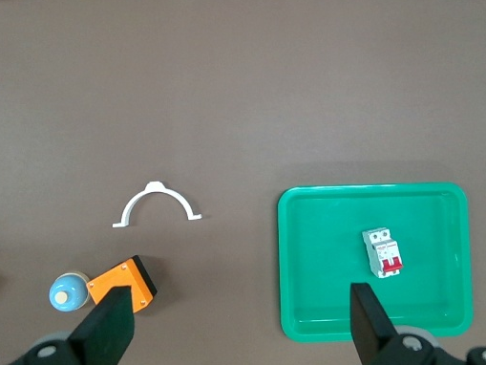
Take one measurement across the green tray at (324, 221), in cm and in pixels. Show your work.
True span: about 32.8 cm
Edges: (279, 265), (468, 258)
Apparent span = sqrt((468 - 279)^2 + (265 - 258)^2) = 189 px
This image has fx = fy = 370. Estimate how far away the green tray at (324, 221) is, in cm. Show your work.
Depth = focal length * true span / apparent span = 370 * 32.8 / 189 = 64.2 cm
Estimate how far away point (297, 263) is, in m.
0.66
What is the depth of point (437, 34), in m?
0.69
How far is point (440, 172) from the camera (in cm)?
67.2
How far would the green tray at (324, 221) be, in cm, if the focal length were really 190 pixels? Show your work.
Depth = focal length * true span / apparent span = 190 * 32.8 / 189 = 33.0 cm
